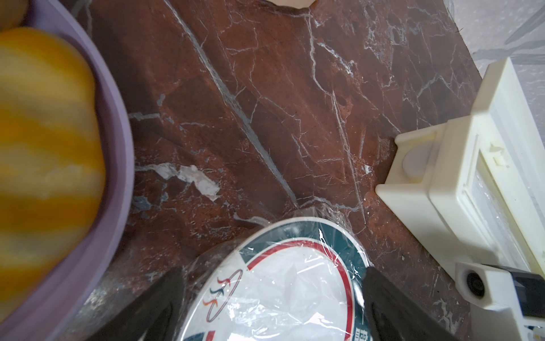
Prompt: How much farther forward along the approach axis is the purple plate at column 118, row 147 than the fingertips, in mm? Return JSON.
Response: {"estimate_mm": 28}

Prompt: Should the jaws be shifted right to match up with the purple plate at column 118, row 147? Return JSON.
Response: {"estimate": false}

